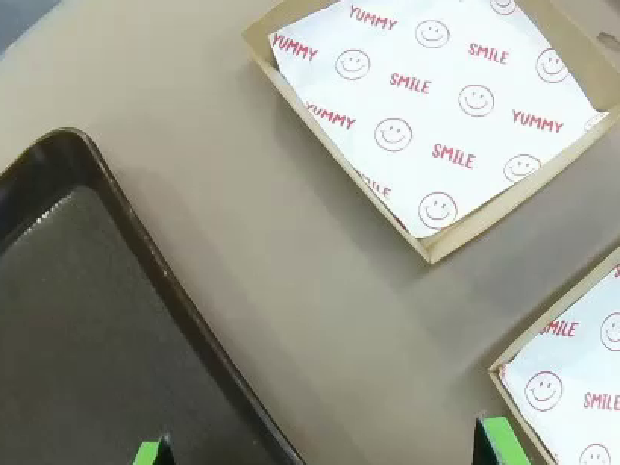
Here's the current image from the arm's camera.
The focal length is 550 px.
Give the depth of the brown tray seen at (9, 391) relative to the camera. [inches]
Somewhere near 10.1in.
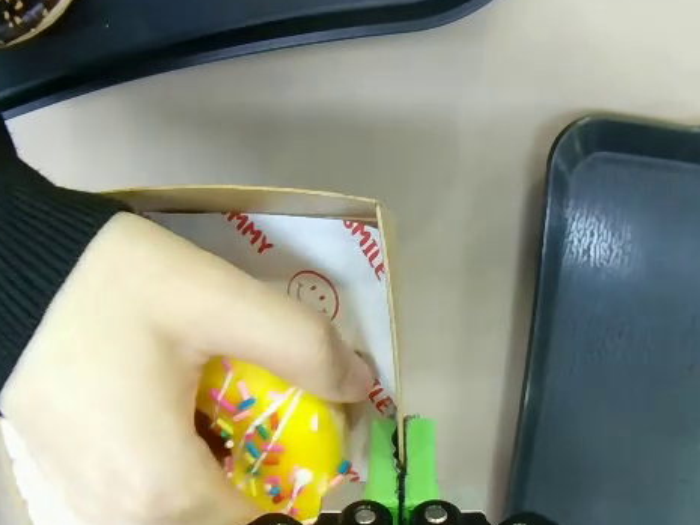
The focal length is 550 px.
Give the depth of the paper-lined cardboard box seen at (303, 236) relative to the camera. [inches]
Somewhere near 6.2in.
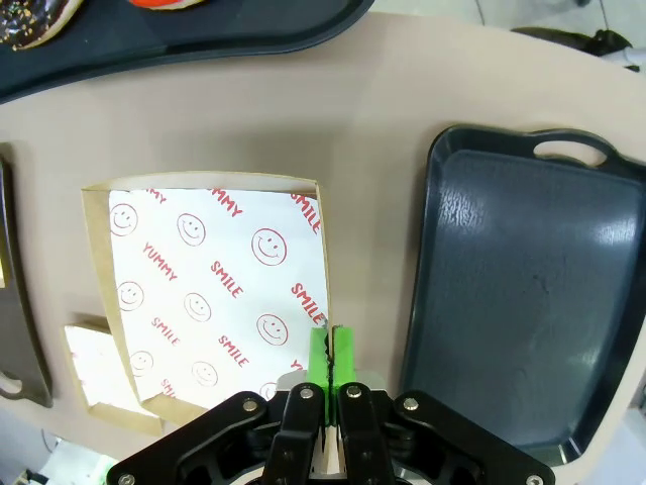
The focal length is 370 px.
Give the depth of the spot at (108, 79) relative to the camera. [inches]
Somewhere near 11.9in.
